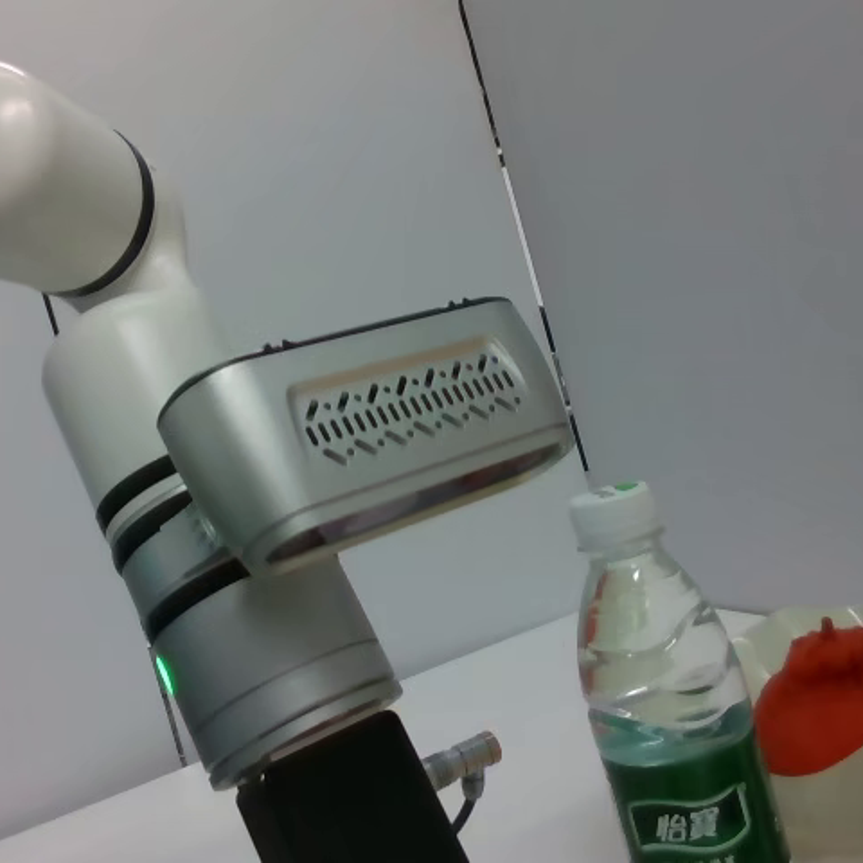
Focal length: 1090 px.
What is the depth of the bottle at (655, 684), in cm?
39.9
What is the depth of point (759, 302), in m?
0.728
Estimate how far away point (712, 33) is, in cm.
69.8
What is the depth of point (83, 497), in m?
0.841
